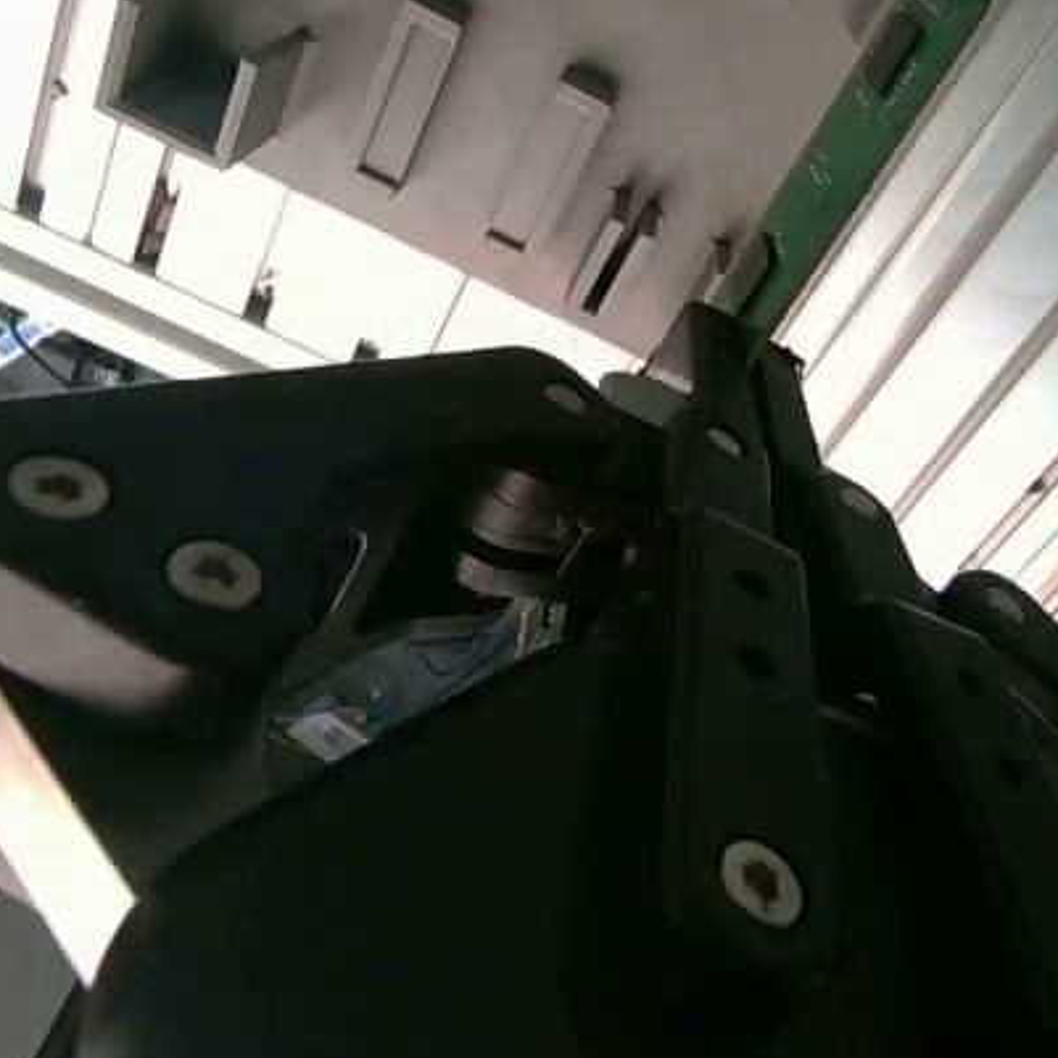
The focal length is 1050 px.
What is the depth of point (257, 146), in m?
0.310
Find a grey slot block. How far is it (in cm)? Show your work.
Pixel: (426, 35)
Endpoints: (370, 178), (435, 8)
Size in pixels = sqrt((435 - 370)**2 + (178 - 8)**2) = 182 px
Real size ~ 5.5 cm
Depth = focal length * real size / size in pixels = 1050 * 5.5 / 182 = 31.7 cm
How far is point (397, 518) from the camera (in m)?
0.101
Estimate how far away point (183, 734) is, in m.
0.071
